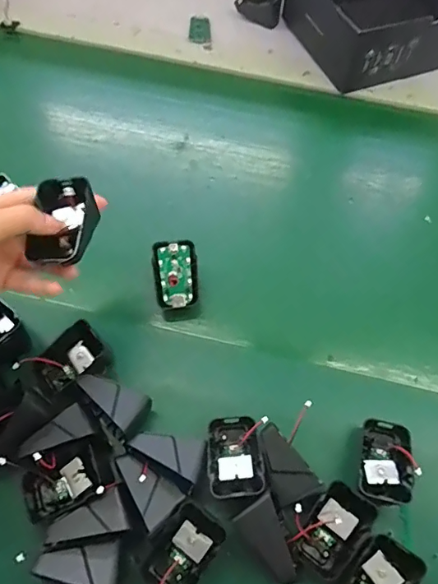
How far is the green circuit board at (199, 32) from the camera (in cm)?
68.8
